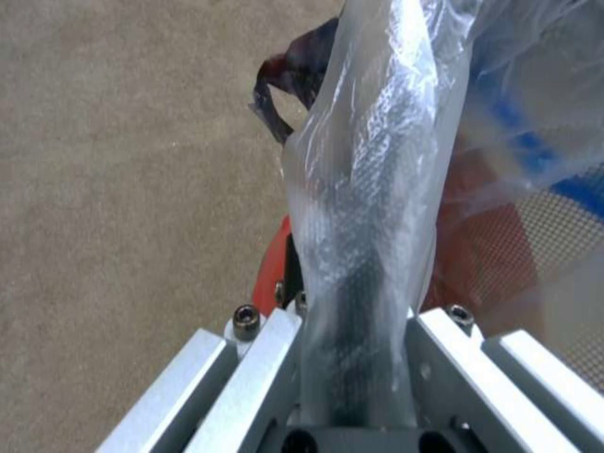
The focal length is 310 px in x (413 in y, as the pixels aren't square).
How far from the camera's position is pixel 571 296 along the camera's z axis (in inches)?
7.04

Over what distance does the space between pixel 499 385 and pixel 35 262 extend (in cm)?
55.8

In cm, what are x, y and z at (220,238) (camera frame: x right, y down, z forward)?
(-13.6, 1.5, 52.3)

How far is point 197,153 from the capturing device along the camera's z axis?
0.585 meters

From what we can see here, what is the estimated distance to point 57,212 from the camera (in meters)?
0.468

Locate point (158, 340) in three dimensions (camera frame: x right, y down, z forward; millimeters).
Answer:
(-201, 122, 433)

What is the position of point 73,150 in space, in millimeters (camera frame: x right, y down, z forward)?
(-382, -96, 512)

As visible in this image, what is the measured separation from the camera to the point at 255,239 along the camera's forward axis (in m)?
0.538

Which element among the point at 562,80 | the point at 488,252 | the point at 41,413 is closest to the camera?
the point at 562,80

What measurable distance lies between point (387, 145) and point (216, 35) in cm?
76.8

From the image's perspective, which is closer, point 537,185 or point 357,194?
point 357,194

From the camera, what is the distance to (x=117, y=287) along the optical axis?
44.9 centimetres

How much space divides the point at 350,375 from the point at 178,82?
677 mm

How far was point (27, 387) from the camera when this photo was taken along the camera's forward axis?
1.222ft

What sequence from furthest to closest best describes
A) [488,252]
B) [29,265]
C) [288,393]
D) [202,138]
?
1. [202,138]
2. [29,265]
3. [488,252]
4. [288,393]

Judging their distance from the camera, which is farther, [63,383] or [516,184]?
[63,383]

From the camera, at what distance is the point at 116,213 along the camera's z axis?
0.494 m

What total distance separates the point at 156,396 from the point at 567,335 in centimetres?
22.1

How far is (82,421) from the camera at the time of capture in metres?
0.374

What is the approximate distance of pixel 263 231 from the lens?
21.64 inches

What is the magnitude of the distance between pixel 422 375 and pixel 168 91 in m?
0.671

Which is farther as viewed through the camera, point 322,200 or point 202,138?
point 202,138
